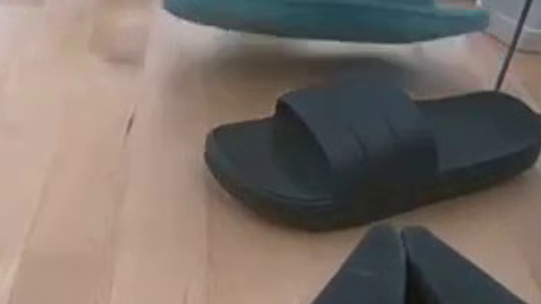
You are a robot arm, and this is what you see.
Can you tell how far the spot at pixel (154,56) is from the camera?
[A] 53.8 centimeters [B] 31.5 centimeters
A

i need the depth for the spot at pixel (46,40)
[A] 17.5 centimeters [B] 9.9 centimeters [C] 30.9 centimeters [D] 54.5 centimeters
D

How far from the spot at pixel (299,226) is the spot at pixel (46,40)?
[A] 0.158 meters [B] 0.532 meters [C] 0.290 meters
C

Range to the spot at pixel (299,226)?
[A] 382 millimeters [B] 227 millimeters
A

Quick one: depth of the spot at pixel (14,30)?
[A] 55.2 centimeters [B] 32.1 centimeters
A

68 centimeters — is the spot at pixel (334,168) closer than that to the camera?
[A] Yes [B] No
A

